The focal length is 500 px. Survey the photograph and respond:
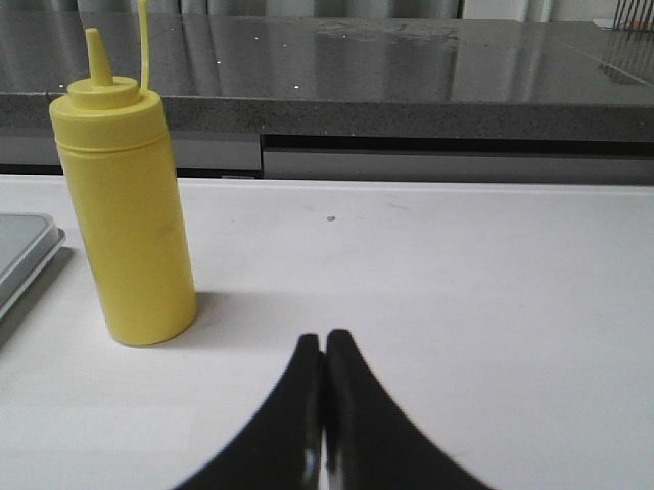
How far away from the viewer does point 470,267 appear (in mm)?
432

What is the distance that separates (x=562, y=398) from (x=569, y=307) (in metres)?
0.10

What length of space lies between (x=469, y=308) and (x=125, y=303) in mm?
246

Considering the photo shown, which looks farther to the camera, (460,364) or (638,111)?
(638,111)

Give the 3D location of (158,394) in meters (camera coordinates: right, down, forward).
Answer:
(-0.101, 0.099, 0.310)

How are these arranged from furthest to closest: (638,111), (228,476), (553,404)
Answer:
(638,111) → (553,404) → (228,476)

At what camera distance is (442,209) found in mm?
523

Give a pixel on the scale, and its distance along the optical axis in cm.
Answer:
(22,256), 37.6 cm

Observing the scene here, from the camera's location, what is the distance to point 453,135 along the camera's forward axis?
1.780ft

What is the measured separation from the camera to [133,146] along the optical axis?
0.28 meters

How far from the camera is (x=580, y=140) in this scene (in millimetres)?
546

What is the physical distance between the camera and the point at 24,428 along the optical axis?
11.35 inches

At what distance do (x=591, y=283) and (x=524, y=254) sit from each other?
0.06 meters

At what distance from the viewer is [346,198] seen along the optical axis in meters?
0.54

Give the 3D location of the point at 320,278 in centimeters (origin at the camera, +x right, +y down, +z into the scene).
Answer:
(-0.3, 3.7, 41.7)

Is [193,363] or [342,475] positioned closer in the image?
[342,475]

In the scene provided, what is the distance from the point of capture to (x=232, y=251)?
45.2cm

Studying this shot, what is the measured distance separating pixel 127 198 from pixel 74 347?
12.5 centimetres

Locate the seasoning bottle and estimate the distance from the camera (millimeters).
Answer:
(126, 209), 293 millimeters
